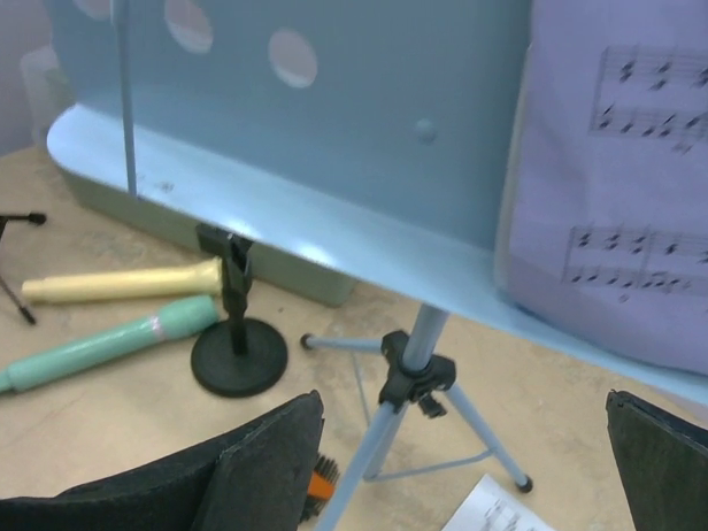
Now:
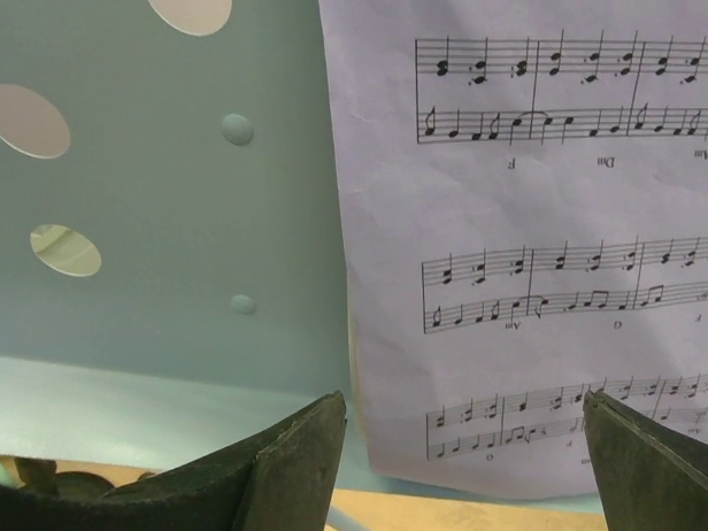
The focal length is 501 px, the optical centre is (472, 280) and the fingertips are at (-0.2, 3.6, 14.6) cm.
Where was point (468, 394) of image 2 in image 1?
[620, 216]
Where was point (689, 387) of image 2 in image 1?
out of view
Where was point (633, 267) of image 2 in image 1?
out of view
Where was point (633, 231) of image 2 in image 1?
out of view
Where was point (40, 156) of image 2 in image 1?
out of view
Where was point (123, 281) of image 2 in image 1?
[332, 94]
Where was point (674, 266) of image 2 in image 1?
out of view
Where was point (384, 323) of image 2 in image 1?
[552, 111]
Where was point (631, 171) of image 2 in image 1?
out of view
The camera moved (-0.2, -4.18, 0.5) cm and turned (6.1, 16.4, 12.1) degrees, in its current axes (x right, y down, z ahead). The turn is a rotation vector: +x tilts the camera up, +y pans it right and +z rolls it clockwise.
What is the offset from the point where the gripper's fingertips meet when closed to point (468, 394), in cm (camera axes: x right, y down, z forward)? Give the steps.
Match in image 1: (620, 216)
Lens distortion: small
Without the rotation = (620, 216) rotated by (-6.1, -16.4, -12.1) degrees = (462, 258)
Parallax in y = 258 - 394 = -136 px
Pixels from centre = 258 - 280 = -22 px
Depth = (focal length × move down - pixels from centre × move ahead) / parallax = (501 × (-4.18) - (-22) × 0.5) / (-136) = (-2094.18 - (-11)) / (-136) = -2083.18 / (-136) = 15.3 cm
Right of the camera = (x - centre x) × depth / focal length = (468 - 472) × 15.3 / 501 = -0.1 cm
Down from the camera = (y - centre y) × depth / focal length = (394 - 280) × 15.3 / 501 = 3.5 cm
From the fingertips = (right, down, depth) - fingertips = (-0.1, 3.5, 15.3) - (-0.2, 3.6, 14.6) = (0.1, -0.1, 0.7) cm
Between the fingers? maybe
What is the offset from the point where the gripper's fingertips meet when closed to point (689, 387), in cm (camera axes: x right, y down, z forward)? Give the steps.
Match in image 1: out of view, so can't triangulate
Estimated depth ≈ 17.2 cm
Right of the camera = (x - centre x) × depth / focal length = (689 - 472) × 17.2 / 501 = 7.4 cm
Down from the camera = (y - centre y) × depth / focal length = (387 - 280) × 17.2 / 501 = 3.7 cm
From the fingertips = (right, down, depth) - fingertips = (7.4, 3.7, 17.2) - (-0.2, 3.6, 14.6) = (7.6, 0.1, 2.6) cm
Between the fingers? no
